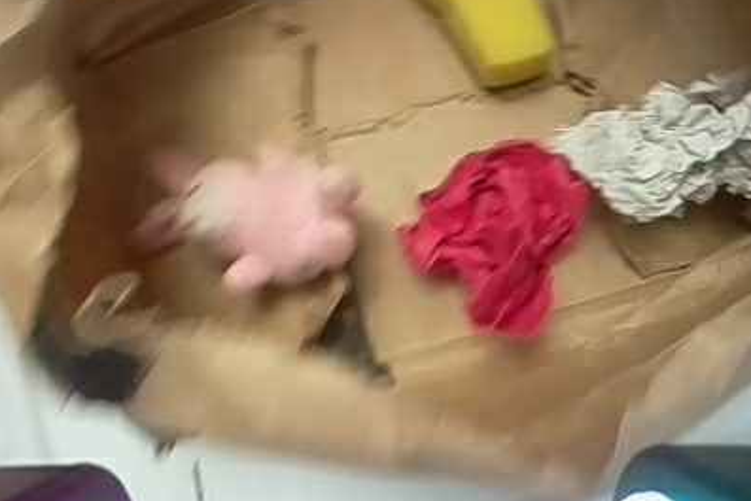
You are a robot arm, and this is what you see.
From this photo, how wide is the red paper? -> About 53 mm
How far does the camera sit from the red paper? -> About 206 mm
